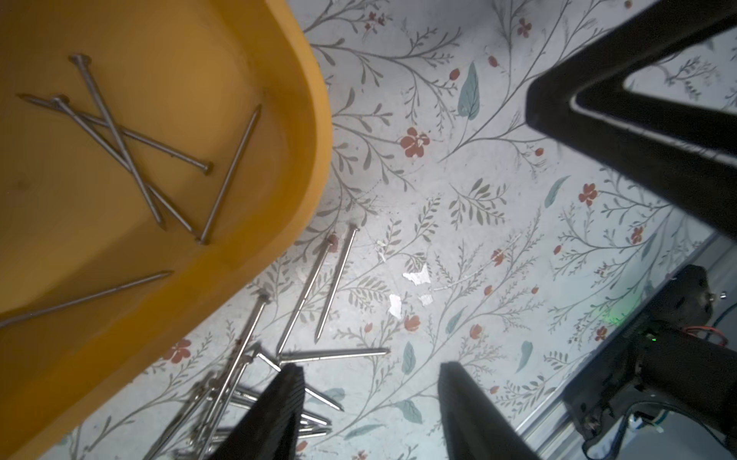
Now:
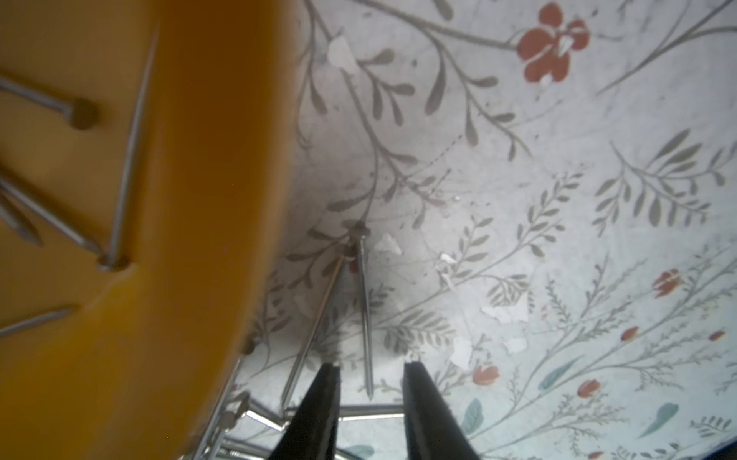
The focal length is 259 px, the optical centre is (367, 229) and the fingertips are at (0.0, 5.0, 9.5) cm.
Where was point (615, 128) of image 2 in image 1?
[449, 177]
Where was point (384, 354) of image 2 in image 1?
[349, 308]
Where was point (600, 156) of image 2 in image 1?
[446, 189]
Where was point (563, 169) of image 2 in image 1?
[431, 196]
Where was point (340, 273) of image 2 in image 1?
[323, 253]
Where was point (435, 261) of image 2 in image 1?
[374, 244]
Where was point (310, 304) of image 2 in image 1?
[305, 273]
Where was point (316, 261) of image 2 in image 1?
[309, 245]
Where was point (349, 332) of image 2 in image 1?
[327, 292]
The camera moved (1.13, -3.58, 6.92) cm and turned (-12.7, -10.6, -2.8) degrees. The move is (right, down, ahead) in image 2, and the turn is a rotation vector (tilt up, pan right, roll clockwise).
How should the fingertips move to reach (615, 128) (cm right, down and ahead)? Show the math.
Same point in image 1: (449, 177)
Lens distortion: small
Without the rotation = (449, 177) rotated by (12.7, 10.6, 2.8) degrees = (519, 112)
Disparity in x = 519 - 615 = -96 px
Pixels from centre = 519 - 367 = 152 px
Depth = (focal length * move right - pixels from centre * move ahead) / disparity = (259 * 1.13 - 152 * 6.92) / (-96) = (292.67 - 1051.84) / (-96) = -759.17 / (-96) = 7.9 cm
Right of the camera: about 7.6 cm
Down from the camera: about -2.9 cm
Offset = (right, down, depth) - fingertips = (7.6, -2.9, 7.9) - (0.0, 5.0, 9.5) = (7.6, -7.9, -1.6) cm
Between the fingers? no
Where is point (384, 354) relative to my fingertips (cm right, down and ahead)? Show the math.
Same point in image 1: (349, 308)
Lens distortion: small
Without the rotation = (349, 308) rotated by (12.7, 10.6, 2.8) degrees = (395, 249)
Disparity in y = 249 - 354 = -105 px
Pixels from centre = 249 - 229 = 20 px
Depth = (focal length * move down - pixels from centre * move ahead) / disparity = (259 * (-3.58) - 20 * 6.92) / (-105) = (-927.22 - 138.4) / (-105) = -1065.62 / (-105) = 10.1 cm
Right of the camera: about 0.7 cm
Down from the camera: about 4.6 cm
Offset = (right, down, depth) - fingertips = (0.7, 4.6, 10.1) - (0.0, 5.0, 9.5) = (0.7, -0.4, 0.6) cm
Between the fingers? maybe
